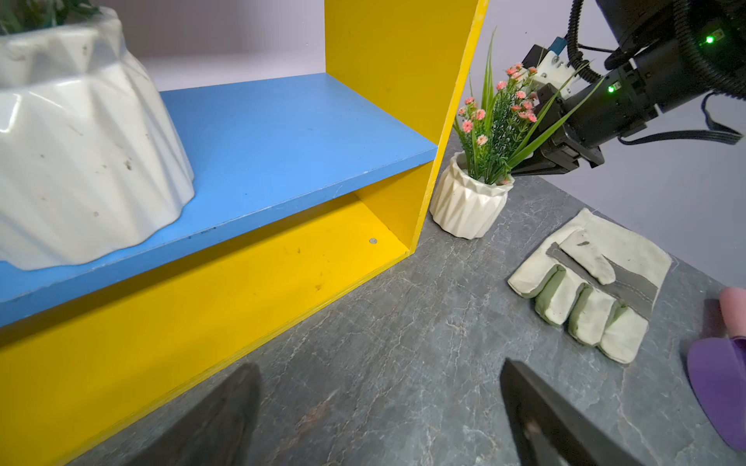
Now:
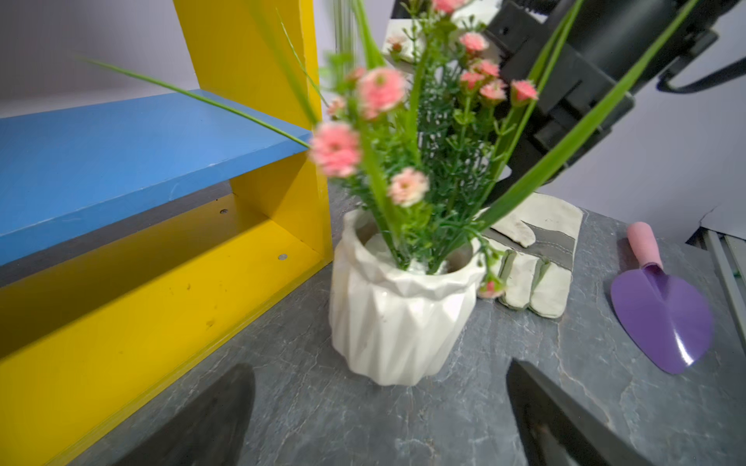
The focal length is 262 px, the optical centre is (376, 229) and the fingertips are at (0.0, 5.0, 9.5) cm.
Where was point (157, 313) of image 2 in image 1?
[277, 267]
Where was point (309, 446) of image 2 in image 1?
[394, 409]
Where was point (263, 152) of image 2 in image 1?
[400, 163]
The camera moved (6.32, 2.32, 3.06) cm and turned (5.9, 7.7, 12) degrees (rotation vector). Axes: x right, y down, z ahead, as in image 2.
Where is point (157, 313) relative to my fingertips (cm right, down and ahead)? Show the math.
Match in image 1: (277, 267)
Lens distortion: small
Corrected for the turn = (277, 267) rotated by (-5.9, -7.7, -12) degrees = (246, 324)
Disparity in x = 246 - 157 = 89 px
Pixels from centre = 246 - 376 = -130 px
Depth = (focal length * move right - pixels from centre * move ahead) / disparity = (262 * 6.32 - (-130) * 3.06) / 89 = (1655.84 - (-397.8)) / 89 = 2053.64 / 89 = 23.1 cm
Right of the camera ≈ -19.3 cm
Down from the camera ≈ 6.9 cm
From the fingertips = (right, down, depth) - fingertips = (-19.3, 6.9, 23.1) - (0.0, 5.0, 9.5) = (-19.3, 1.9, 13.6) cm
Is that point where the fingertips would close? no
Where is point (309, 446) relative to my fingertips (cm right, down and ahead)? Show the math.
Match in image 1: (394, 409)
Lens distortion: small
Corrected for the turn = (394, 409) rotated by (-5.9, -7.7, -12) degrees = (402, 445)
Disparity in x = 402 - 309 = 93 px
Pixels from centre = 402 - 376 = 26 px
Depth = (focal length * move right - pixels from centre * move ahead) / disparity = (262 * 6.32 - 26 * 3.06) / 93 = (1655.84 - 79.56) / 93 = 1576.28 / 93 = 16.9 cm
Right of the camera ≈ -4.3 cm
Down from the camera ≈ 13.1 cm
From the fingertips = (right, down, depth) - fingertips = (-4.3, 13.1, 16.9) - (0.0, 5.0, 9.5) = (-4.3, 8.1, 7.4) cm
Is that point where the fingertips would close? no
